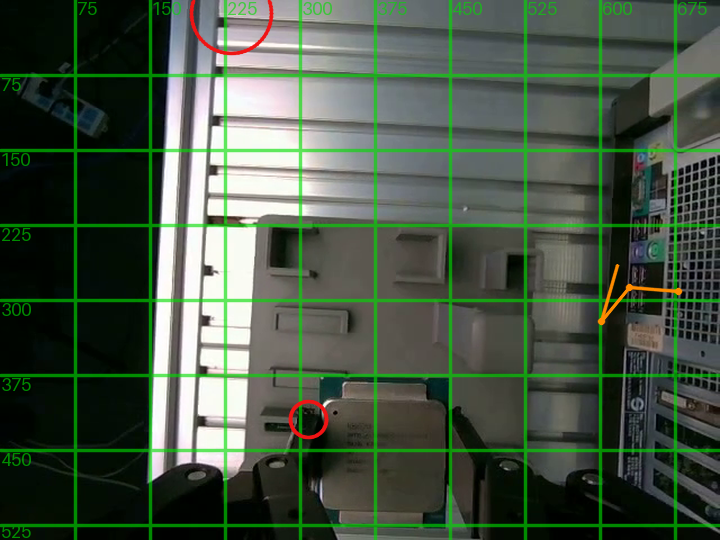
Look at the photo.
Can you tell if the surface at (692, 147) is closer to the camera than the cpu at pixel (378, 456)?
no
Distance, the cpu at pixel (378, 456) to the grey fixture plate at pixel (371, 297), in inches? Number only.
7.9
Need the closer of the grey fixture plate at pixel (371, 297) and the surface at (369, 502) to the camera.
surface at (369, 502)
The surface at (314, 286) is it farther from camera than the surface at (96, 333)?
no
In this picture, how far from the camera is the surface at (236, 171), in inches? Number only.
14.0
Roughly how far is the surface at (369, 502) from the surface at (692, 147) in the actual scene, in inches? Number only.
11.4
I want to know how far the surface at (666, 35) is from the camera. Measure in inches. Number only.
13.9
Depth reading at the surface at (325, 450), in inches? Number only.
5.9
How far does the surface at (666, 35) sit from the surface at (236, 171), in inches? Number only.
14.2
